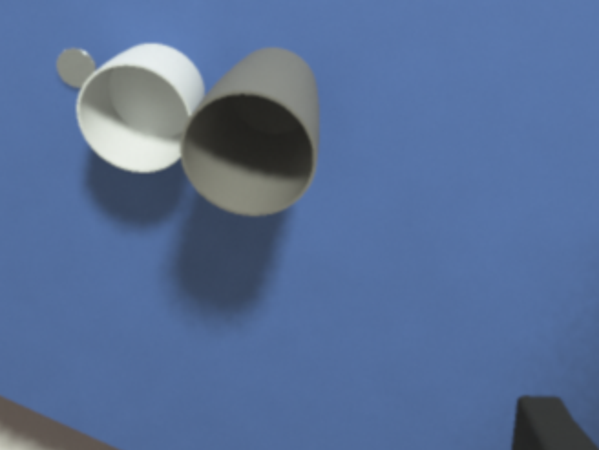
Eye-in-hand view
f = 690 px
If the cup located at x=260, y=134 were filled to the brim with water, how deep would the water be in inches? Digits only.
2.8
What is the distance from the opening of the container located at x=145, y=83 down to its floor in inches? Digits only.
1.4
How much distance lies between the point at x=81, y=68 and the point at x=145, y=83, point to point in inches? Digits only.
1.4
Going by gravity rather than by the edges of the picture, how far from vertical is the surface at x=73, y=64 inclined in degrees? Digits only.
90
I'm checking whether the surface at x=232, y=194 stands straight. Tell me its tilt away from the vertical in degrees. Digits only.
2
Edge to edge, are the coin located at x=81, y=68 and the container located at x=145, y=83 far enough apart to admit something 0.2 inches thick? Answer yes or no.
yes
